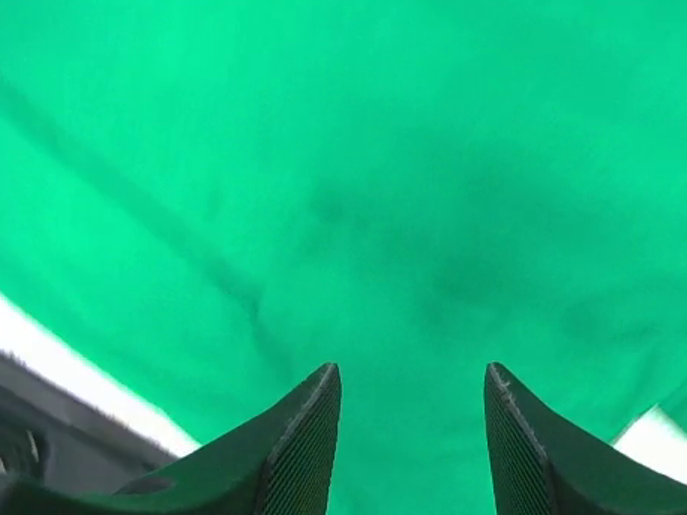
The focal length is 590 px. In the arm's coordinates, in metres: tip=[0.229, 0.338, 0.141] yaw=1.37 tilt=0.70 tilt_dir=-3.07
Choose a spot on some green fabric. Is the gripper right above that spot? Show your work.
Green fabric: at (587, 159)
Where the gripper would land: (476, 289)
Gap right in the picture: about 0.046 m
Gap up in the picture: about 0.056 m
Picture right, in the arm's axes = (cos(yaw), sin(yaw)) = (cos(1.37), sin(1.37)) = (0.199, 0.980)
Picture up, in the arm's axes = (-sin(yaw), cos(yaw)) = (-0.980, 0.199)
Move = gap right * picture right + gap up * picture up = 0.046 * (0.199, 0.980) + 0.056 * (-0.980, 0.199) = (-0.046, 0.056) m
Goal = tip + move = (0.229, 0.338) + (-0.046, 0.056) = (0.183, 0.394) m
Distance to move = sqrt((-0.046)^2 + 0.056^2) = 0.072 m
Lined up (within 0.02 m)? 0.072 >= 0.02, so no
